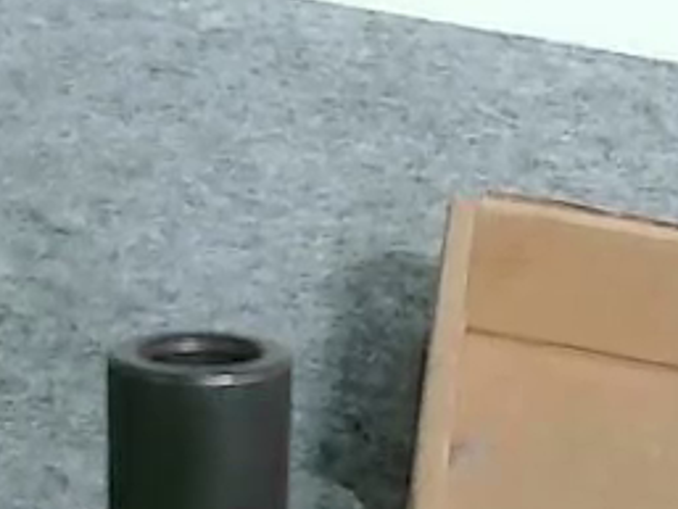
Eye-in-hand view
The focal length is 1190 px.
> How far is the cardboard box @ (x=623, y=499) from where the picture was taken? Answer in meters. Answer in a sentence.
In camera coordinates, the cardboard box @ (x=623, y=499) has a depth of 0.275 meters.
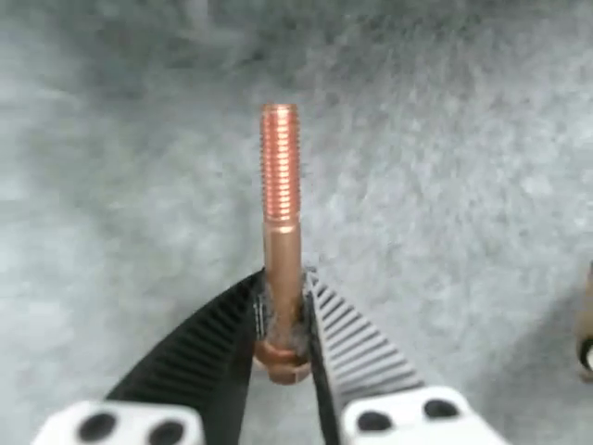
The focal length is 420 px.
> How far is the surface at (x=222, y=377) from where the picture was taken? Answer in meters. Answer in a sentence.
In camera coordinates, the surface at (x=222, y=377) has a depth of 0.089 meters.
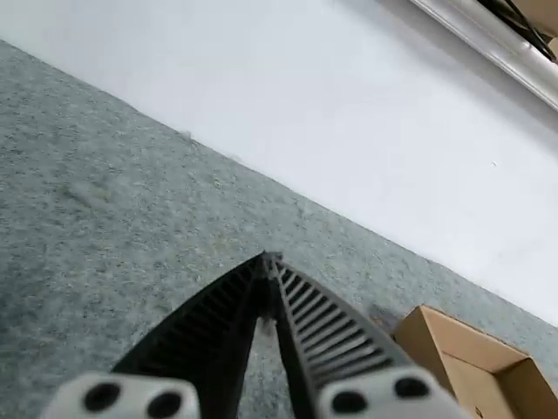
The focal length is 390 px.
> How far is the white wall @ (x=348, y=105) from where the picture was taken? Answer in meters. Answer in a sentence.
In camera coordinates, the white wall @ (x=348, y=105) has a depth of 0.439 meters.
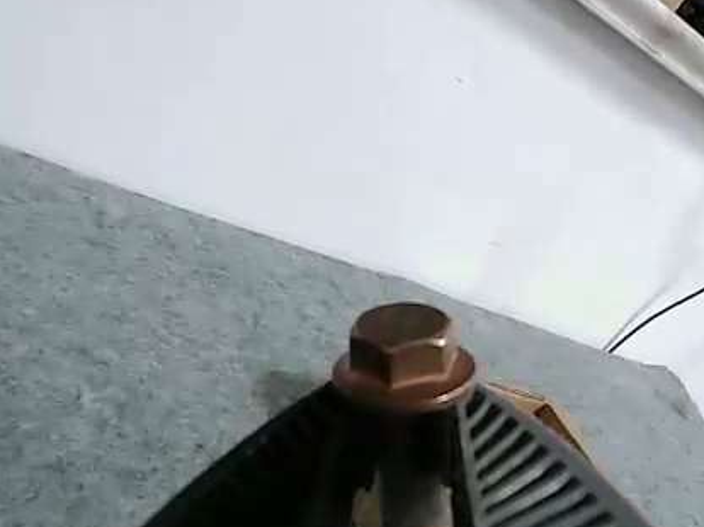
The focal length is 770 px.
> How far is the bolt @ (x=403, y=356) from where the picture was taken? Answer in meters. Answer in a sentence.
In camera coordinates, the bolt @ (x=403, y=356) has a depth of 0.117 meters.
